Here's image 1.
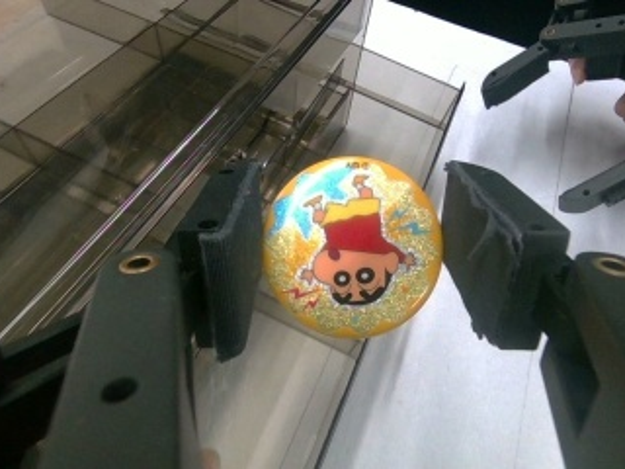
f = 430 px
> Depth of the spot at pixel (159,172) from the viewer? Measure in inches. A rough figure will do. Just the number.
5
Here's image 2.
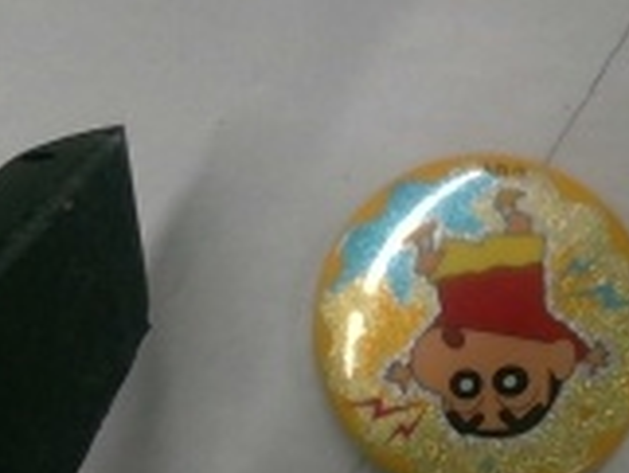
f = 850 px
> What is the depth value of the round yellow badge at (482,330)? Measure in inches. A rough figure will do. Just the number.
4
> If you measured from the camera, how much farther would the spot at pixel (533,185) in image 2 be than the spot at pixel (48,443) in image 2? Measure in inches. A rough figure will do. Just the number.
1
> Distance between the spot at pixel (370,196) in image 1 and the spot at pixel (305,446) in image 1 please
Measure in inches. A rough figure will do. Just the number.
5
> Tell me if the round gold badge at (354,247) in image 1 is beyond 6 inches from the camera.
No
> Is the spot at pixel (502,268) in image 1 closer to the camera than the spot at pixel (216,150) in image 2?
Yes
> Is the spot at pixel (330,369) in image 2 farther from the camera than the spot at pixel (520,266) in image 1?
Yes
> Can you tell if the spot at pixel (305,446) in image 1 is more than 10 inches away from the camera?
No
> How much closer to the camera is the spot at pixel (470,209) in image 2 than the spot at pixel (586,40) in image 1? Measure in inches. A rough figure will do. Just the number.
5
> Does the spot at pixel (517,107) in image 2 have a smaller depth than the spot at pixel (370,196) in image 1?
No
